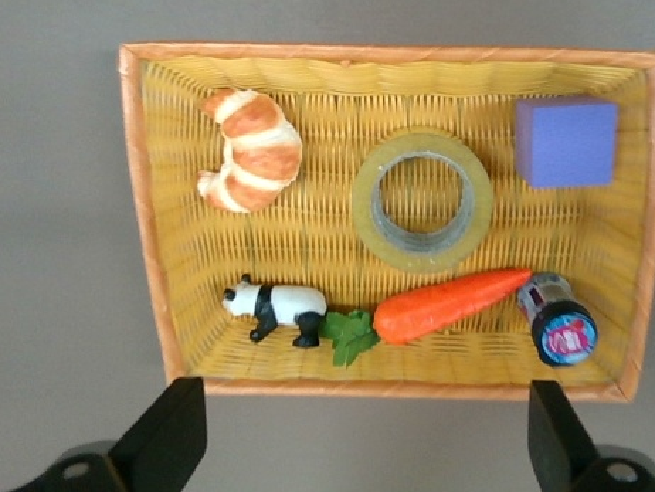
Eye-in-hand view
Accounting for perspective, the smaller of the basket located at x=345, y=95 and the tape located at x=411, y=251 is the tape.
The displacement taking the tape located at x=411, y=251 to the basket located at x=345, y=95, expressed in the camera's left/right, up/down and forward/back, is 5.5cm to the left, 12.7cm up and 1.1cm forward.
